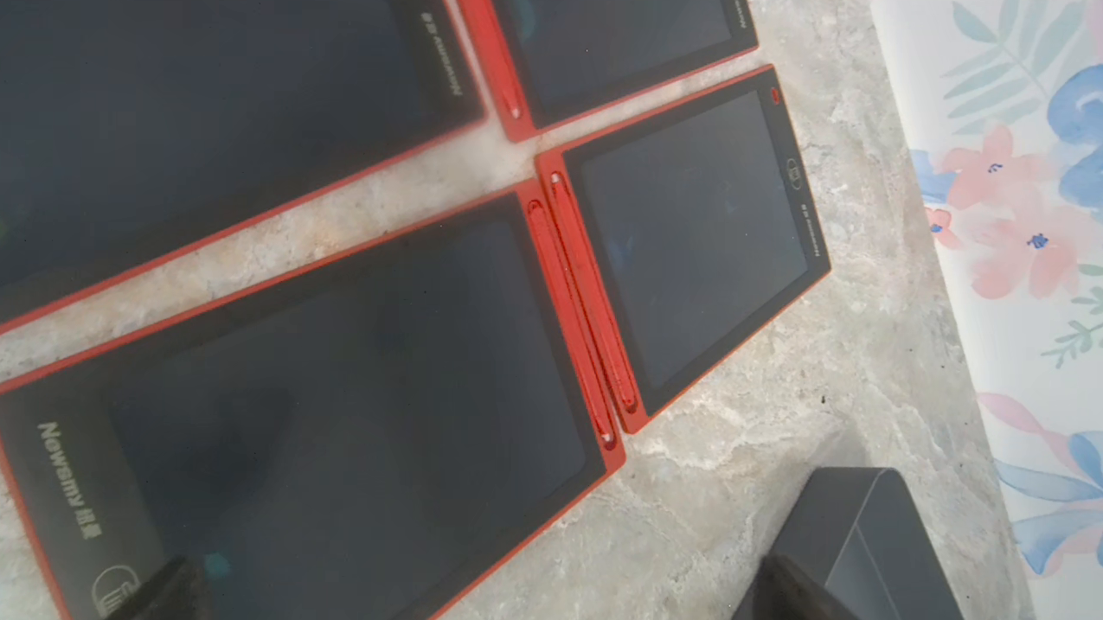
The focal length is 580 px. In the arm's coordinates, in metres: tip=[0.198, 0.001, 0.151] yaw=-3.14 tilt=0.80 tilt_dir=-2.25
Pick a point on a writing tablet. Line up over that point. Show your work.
Writing tablet: pixel (336, 435)
Where the gripper would land: (275, 443)
Offset right in the picture ≈ 0.023 m
Offset up in the picture ≈ 0.000 m
Picture right, in the arm's axes = (cos(yaw), sin(yaw)) = (cos(-3.14), sin(-3.14)) = (-1.000, -0.002)
Picture up, in the arm's axes = (-sin(yaw), cos(yaw)) = (0.002, -1.000)
Move = offset right × picture right + offset up × picture up = 0.023 × (-1.000, -0.002) + 0.000 × (0.002, -1.000) = (-0.023, 0.000) m
New position = tip + move = (0.198, 0.001) + (-0.023, 0.000) = (0.175, 0.001) m
Distance to move = √((-0.023)² + 0.000²) = 0.023 m
Lined up before the move (within 0.02 m)? 0.023 ≥ 0.02, so no
